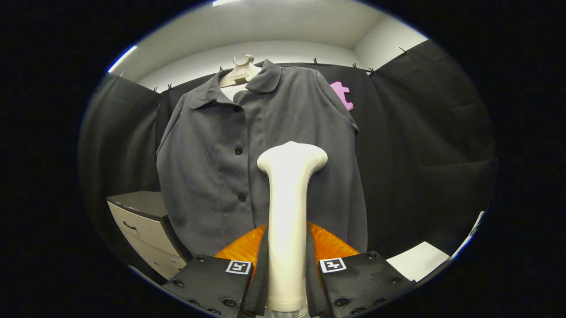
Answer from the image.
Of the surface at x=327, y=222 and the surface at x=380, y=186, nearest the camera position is the surface at x=327, y=222.
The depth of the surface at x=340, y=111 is 9.3 inches.
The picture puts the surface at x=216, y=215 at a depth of 9.9 inches.
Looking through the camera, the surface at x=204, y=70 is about 36.8 inches away.
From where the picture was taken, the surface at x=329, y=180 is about 9.5 inches away.
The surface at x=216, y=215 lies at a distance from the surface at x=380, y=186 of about 40.3 inches.
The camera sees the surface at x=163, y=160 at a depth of 9.5 inches.
